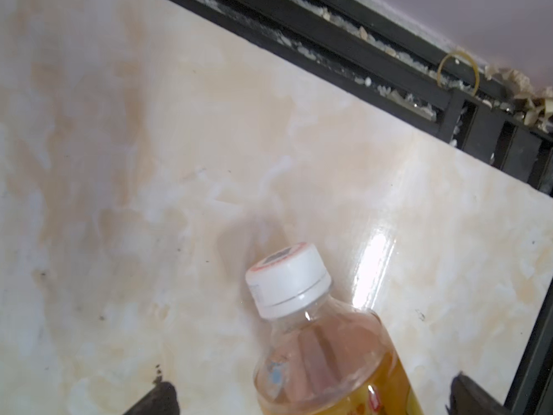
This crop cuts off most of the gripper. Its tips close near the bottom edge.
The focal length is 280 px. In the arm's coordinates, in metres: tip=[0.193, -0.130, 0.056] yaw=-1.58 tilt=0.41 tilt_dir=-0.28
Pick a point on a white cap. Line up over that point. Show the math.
White cap: at (290, 281)
Where the gripper would land: (309, 393)
Error right in the image ≈ -0.006 m
Error up in the image ≈ 0.035 m
Image right, in the arm's axes = (cos(yaw), sin(yaw)) = (cos(-1.58), sin(-1.58)) = (-0.009, -1.000)
Image up, in the arm's axes = (-sin(yaw), cos(yaw)) = (1.000, -0.009)
Move = error right × image right + error up × image up = -0.006 × (-0.009, -1.000) + 0.035 × (1.000, -0.009) = (0.035, 0.006) m
New position = tip + move = (0.193, -0.130) + (0.035, 0.006) = (0.228, -0.124) m
Distance to move = √(0.035² + 0.006²) = 0.036 m
Lined up before moving (within 0.02 m)? 0.036 ≥ 0.02, so no
